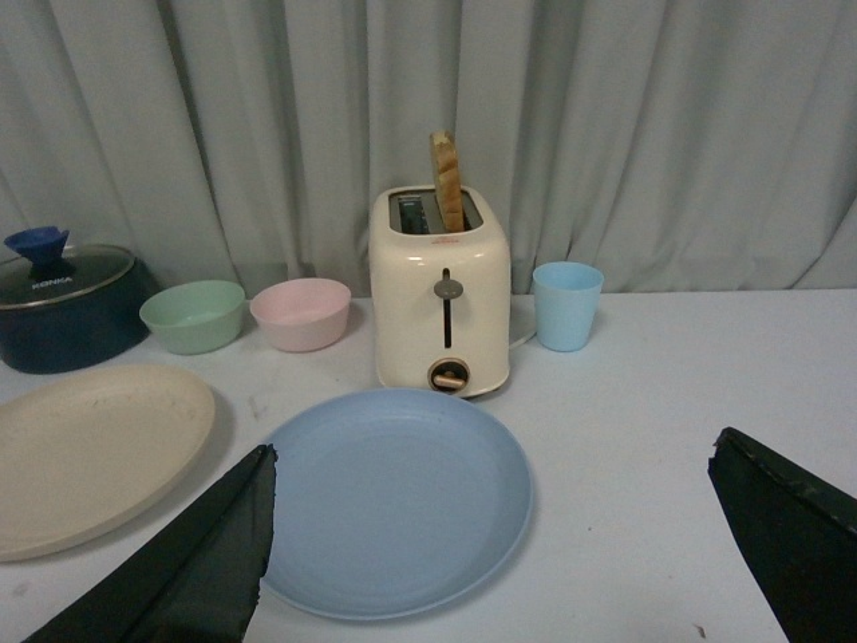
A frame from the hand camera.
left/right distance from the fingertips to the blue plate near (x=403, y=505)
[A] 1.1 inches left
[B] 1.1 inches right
A

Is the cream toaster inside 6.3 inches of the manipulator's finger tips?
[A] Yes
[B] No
B

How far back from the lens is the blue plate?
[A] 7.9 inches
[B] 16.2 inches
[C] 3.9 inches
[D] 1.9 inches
B

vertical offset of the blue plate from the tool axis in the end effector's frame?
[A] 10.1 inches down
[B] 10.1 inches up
A

